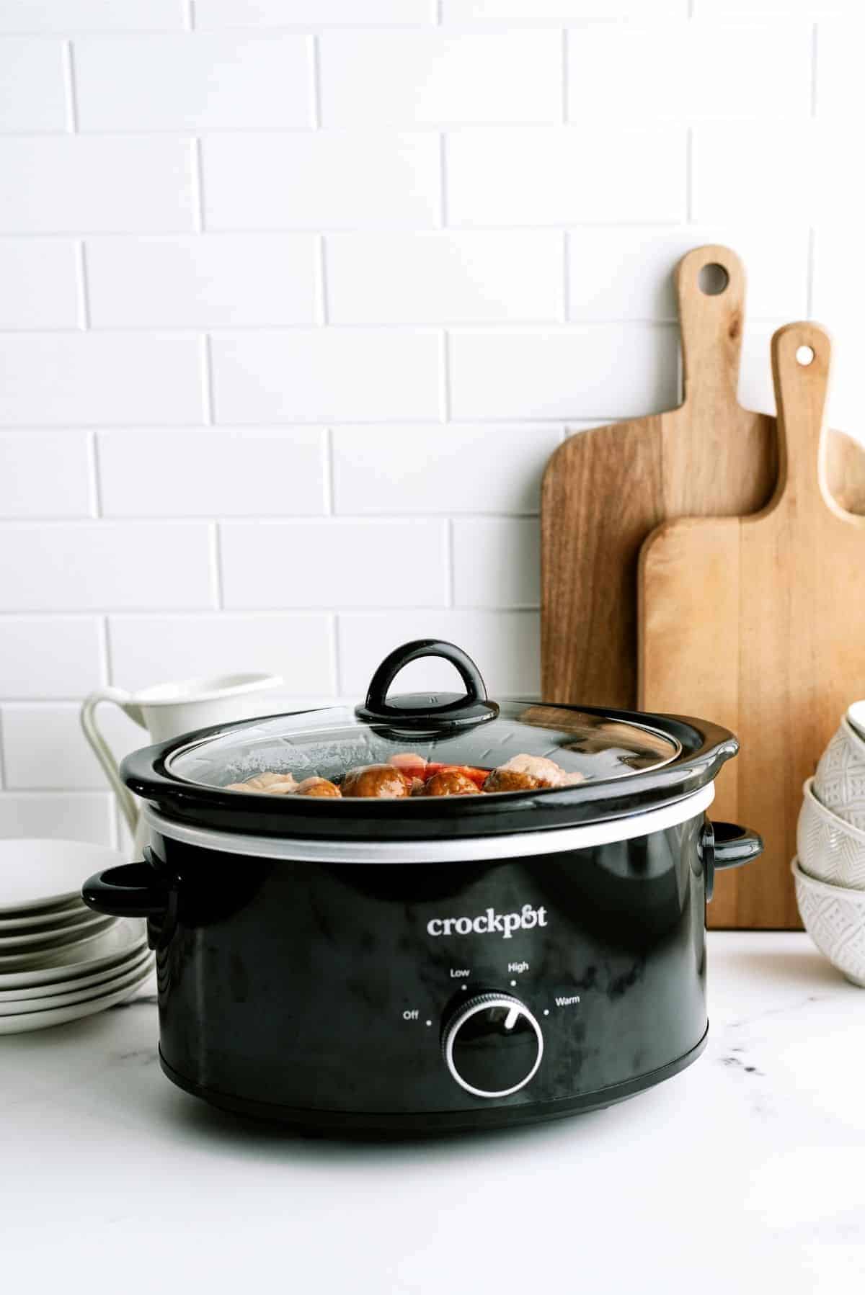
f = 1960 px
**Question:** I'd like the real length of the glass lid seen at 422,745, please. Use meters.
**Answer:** 0.307 m

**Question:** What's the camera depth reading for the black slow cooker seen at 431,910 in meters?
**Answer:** 1.061 m

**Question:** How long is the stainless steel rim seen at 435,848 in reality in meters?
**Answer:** 0.302 m

